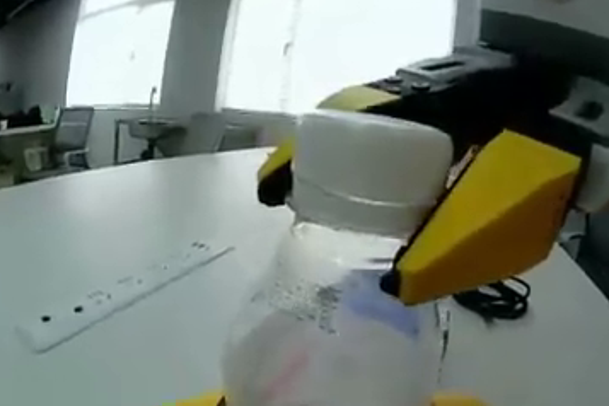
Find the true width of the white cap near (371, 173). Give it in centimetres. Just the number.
3.0
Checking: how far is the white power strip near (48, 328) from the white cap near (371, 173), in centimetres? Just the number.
29.9
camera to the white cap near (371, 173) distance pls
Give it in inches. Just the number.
2.5
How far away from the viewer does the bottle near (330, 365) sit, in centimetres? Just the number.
7.2
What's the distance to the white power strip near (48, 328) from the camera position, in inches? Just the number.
8.9
